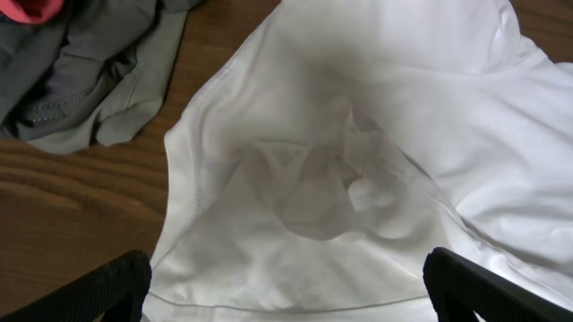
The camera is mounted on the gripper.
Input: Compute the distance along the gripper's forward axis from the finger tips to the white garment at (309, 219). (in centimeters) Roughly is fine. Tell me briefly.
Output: Close to 9 centimeters.
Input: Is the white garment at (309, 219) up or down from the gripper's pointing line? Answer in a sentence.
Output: It's down in the gripper's frame.
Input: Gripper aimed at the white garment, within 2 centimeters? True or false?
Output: False.
